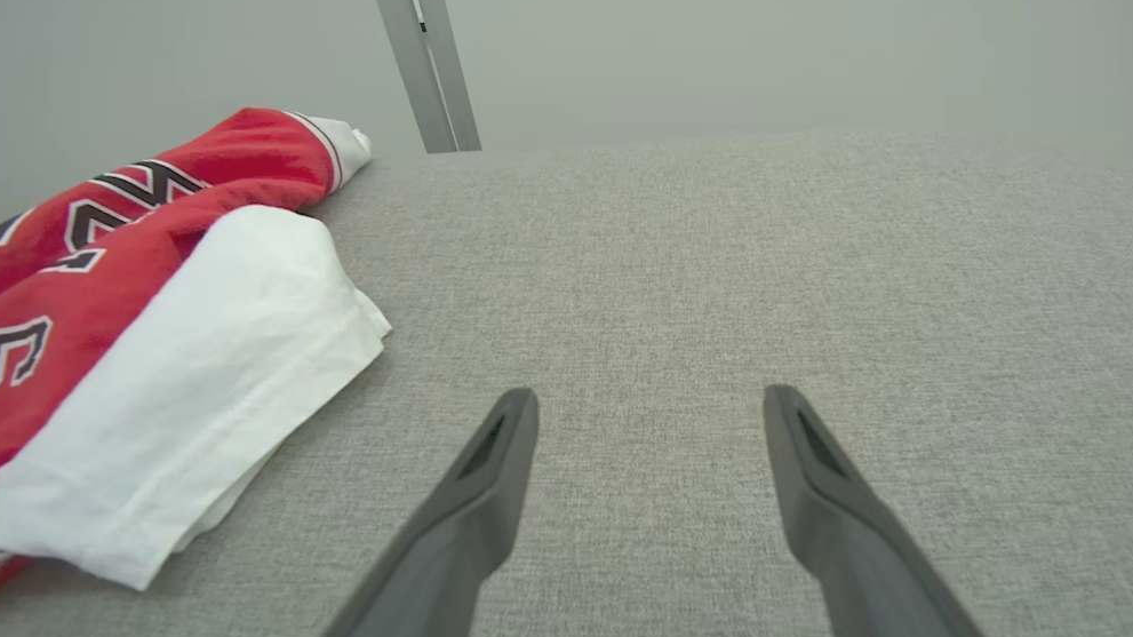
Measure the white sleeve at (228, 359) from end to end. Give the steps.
Actual span ≈ 12.2 cm
Edge pixels: (42, 556), (334, 249)
Apparent span = √((334 - 42)² + (556 - 249)²) = 424 px
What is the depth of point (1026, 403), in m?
0.187
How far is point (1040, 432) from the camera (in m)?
0.177
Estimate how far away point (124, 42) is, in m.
0.648
